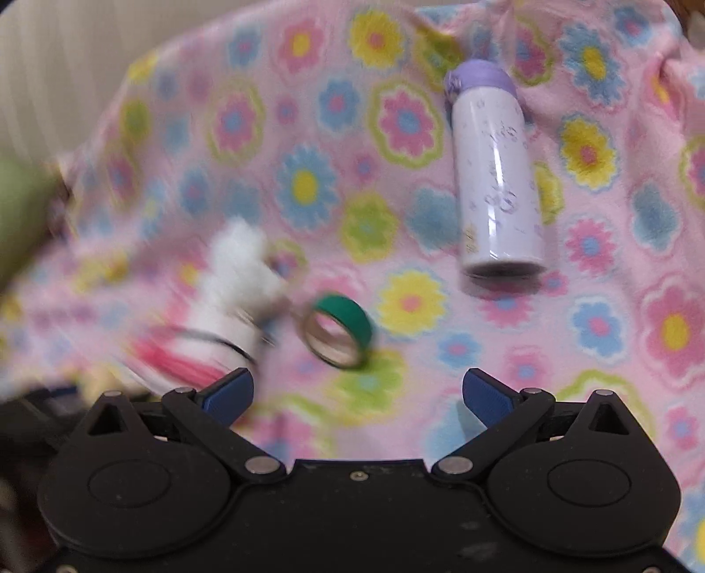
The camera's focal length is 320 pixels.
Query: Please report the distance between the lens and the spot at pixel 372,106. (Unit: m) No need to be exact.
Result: Roughly 0.24 m.
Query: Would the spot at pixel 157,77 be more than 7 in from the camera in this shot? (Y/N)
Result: Y.
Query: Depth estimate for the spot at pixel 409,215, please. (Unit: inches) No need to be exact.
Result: It's about 10 in away.
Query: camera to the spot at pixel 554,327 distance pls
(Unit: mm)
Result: Approximately 182 mm.
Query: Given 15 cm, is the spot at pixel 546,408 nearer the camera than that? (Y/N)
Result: Y.
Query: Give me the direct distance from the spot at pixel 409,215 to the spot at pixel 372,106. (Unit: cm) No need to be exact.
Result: ~10 cm
